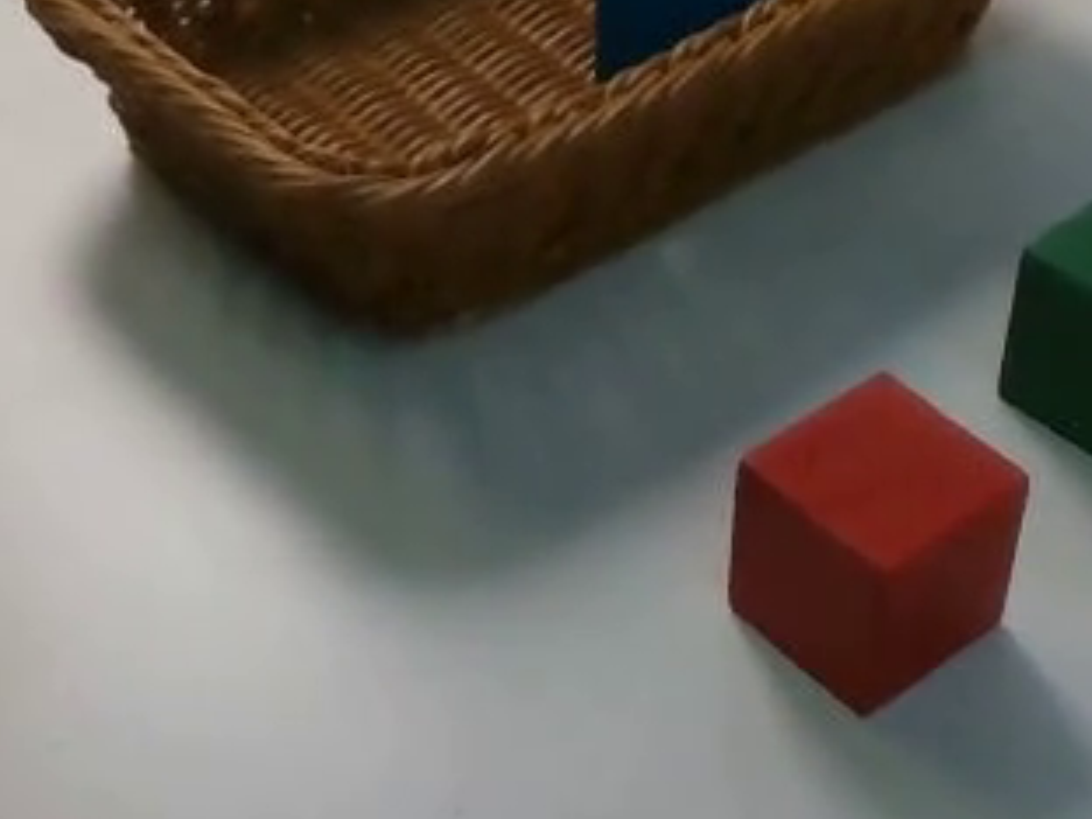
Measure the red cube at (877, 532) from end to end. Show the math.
Real size ~ 6.7 cm
Endpoints: (780, 645), (966, 431)
Size in the image = sqrt((966 - 780)**2 + (645 - 431)**2) = 284 px
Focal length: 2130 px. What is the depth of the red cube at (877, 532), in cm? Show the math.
Depth = focal length * real size / size in the image = 2130 * 6.7 / 284 = 50.2 cm
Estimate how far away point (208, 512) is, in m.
0.555
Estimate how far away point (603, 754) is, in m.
0.502
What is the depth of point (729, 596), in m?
0.531
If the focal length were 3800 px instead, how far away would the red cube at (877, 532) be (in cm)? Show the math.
Depth = focal length * real size / size in the image = 3800 * 6.7 / 284 = 89.6 cm
